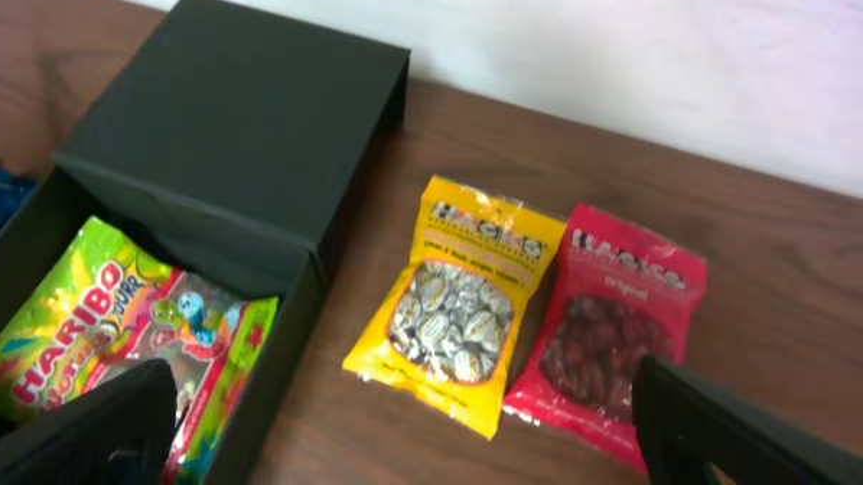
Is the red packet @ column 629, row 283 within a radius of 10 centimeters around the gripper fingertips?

no

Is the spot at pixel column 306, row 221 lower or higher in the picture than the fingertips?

higher

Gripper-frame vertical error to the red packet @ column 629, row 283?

11.1 centimeters down

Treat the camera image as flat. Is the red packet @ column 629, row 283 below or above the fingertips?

above

